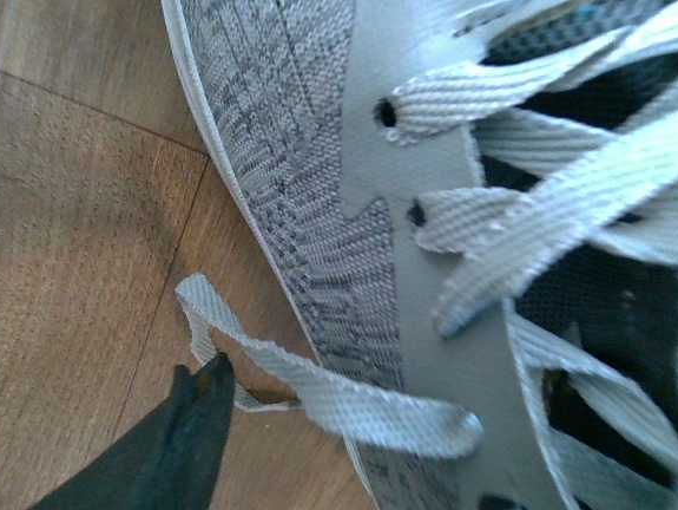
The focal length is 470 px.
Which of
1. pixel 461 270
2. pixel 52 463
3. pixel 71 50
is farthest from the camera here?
pixel 52 463

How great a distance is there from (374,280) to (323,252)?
1.2 cm

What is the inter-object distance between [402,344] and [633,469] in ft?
0.124

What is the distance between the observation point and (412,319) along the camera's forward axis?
0.071 metres

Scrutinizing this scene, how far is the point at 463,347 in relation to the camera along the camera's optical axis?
2.60 inches

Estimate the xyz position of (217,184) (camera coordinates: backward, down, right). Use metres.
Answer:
(-0.127, -0.019, -0.033)

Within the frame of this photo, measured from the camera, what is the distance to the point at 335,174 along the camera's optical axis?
7.6 centimetres

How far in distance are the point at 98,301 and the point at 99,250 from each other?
0.051 feet

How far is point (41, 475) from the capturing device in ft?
0.500

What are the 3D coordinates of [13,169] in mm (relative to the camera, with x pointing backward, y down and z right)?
(-116, -21, -80)

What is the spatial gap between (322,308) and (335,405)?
0.022 meters

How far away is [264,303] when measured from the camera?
0.144 m

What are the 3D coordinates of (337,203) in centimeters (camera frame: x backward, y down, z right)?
(-7.7, -0.8, 0.0)

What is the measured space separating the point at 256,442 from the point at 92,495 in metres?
0.110

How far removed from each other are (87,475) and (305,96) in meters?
0.065

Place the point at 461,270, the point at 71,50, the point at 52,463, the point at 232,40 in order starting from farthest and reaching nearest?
the point at 52,463 > the point at 71,50 > the point at 232,40 > the point at 461,270

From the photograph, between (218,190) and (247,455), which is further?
(247,455)

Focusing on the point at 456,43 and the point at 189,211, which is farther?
the point at 189,211

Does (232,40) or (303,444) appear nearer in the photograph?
(232,40)

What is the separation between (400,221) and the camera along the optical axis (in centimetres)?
6.9

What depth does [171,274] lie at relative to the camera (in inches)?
5.28

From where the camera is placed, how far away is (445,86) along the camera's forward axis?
63 millimetres

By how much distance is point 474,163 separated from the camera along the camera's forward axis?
6.3cm
